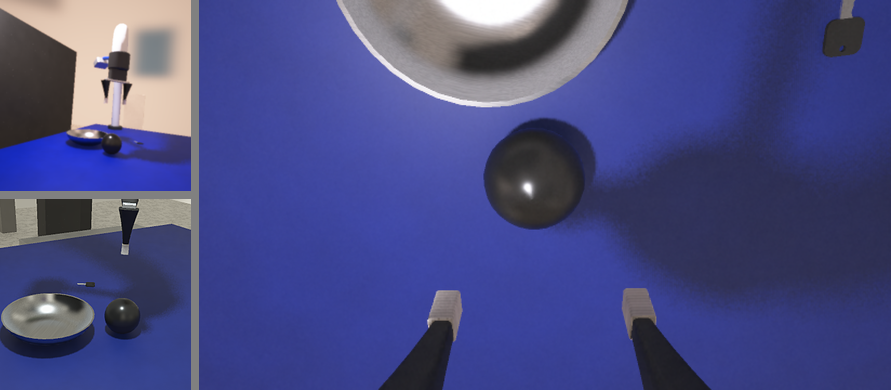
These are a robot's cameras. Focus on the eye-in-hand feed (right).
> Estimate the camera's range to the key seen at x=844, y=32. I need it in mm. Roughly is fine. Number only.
286
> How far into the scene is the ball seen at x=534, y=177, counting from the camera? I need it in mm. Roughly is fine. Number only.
264
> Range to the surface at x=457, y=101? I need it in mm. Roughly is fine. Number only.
268
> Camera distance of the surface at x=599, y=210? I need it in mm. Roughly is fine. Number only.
345
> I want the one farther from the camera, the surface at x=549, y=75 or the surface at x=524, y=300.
surface at x=524, y=300
